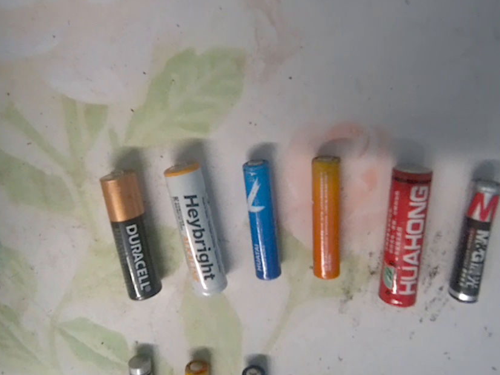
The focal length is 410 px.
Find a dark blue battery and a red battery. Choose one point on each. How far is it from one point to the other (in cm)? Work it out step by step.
Dark blue battery: pixel (257, 175), depth ≈ 14.9 cm
Red battery: pixel (411, 183), depth ≈ 14.0 cm
Offset across the image ≈ 5.2 cm
Depth offset = 14.9 − 14.0 = 0.9 cm
Total distance = √(offset across the image² + depth offset²) = √(5.2² + 0.9²) = 5.3 cm
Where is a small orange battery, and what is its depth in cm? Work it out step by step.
Location: (326, 165)
Edge pixels: (325, 156), (327, 278)
Size in the image = √((327 − 325)² + (278 − 156)²) = 122 px
Actual size ≈ 4.4 cm
Distance from the camera = focal length × actual size ÷ size in the image = 410 × 4.4 ÷ 122 = 14.8 cm
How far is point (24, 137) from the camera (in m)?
0.167
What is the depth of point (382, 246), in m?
0.160
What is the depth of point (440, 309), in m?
0.163
